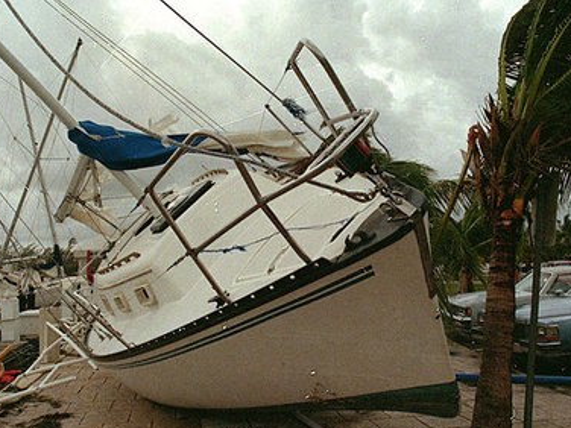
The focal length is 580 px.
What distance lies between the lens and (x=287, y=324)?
3.96 meters

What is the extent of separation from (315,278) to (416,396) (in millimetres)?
1234

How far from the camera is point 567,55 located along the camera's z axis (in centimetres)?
451

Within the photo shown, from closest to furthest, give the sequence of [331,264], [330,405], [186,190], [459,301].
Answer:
[331,264] < [330,405] < [186,190] < [459,301]

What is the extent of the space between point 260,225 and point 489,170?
2.48m

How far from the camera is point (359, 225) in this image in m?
4.06

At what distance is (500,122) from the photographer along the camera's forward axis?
457 centimetres

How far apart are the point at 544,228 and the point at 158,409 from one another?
4.64m

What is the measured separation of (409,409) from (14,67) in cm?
500

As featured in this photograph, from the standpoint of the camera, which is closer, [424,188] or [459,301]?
[424,188]

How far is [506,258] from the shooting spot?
15.4ft

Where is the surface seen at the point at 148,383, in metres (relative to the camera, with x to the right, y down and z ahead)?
(-1.36, 1.67, 5.66)

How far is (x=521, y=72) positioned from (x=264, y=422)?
4.16 metres

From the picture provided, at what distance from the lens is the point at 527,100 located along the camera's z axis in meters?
4.43

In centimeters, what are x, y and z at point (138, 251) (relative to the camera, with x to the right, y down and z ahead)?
(-178, 46, 704)

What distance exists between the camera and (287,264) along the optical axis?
14.8ft

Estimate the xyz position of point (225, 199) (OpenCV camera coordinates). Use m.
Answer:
(-0.69, -0.16, 6.69)

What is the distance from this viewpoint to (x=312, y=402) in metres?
4.37

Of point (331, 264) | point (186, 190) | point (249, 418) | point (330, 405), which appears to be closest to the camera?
point (331, 264)

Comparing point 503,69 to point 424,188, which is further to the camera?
point 424,188

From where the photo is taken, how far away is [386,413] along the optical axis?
20.7ft

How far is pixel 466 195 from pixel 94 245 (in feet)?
32.5

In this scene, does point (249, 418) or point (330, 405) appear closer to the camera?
point (330, 405)
